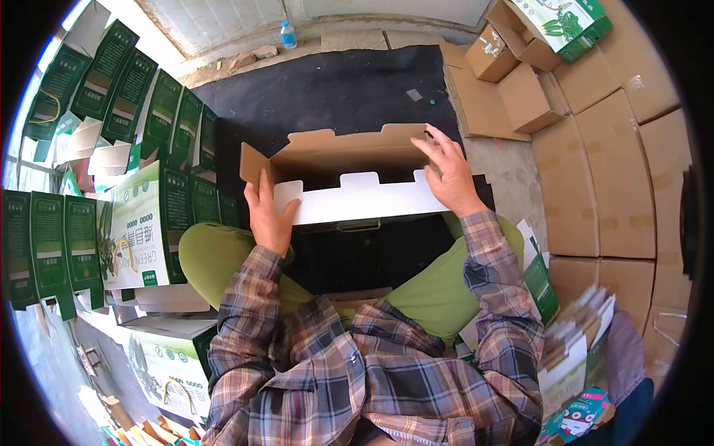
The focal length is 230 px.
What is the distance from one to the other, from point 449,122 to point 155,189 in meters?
1.01

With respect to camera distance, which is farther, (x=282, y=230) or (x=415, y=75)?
(x=415, y=75)

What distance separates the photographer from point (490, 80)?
73.8 cm

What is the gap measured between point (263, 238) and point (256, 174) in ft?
0.36

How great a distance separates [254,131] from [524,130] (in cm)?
117.2

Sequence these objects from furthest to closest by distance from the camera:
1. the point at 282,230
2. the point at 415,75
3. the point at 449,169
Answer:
the point at 415,75 → the point at 282,230 → the point at 449,169

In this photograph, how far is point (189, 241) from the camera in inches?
13.43

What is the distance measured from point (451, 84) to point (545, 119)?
438 millimetres

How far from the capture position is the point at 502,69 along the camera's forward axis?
25.59 inches

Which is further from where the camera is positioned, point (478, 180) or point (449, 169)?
point (478, 180)

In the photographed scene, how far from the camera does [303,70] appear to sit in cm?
78.4

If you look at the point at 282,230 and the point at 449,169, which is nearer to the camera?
the point at 449,169

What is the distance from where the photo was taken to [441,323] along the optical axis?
38.3cm

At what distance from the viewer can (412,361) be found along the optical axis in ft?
0.76

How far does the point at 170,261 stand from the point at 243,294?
0.676 feet

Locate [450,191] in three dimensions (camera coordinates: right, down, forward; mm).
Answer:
(153, -46, 326)

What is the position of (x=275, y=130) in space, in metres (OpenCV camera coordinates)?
(-0.296, -0.357, 0.809)

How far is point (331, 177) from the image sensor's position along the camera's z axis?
42.7cm

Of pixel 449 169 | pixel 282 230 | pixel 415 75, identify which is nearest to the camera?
pixel 449 169

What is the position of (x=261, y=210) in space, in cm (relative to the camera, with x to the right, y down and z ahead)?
(-14.5, -1.8, 35.2)

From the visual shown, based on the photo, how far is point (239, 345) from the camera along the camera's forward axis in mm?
281

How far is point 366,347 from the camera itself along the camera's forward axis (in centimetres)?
28.2

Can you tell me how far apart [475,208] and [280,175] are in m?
0.36
